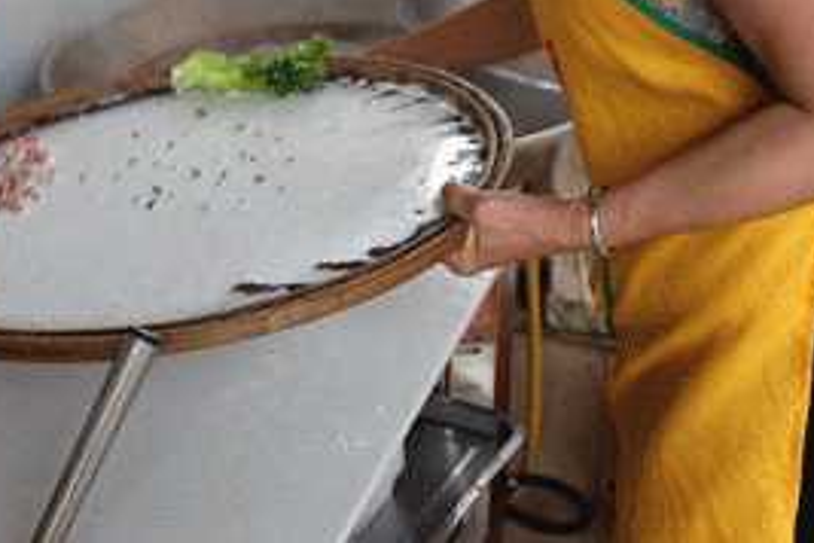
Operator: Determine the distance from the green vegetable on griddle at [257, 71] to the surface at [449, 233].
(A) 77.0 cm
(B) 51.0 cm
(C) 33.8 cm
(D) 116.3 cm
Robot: C
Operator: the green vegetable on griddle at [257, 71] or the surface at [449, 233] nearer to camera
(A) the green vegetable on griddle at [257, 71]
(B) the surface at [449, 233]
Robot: B
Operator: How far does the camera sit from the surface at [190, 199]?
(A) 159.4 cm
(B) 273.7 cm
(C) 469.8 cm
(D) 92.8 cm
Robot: A
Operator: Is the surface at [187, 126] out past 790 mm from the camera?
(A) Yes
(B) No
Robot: A
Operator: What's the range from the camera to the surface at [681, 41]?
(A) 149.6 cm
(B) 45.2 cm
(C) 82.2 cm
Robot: A
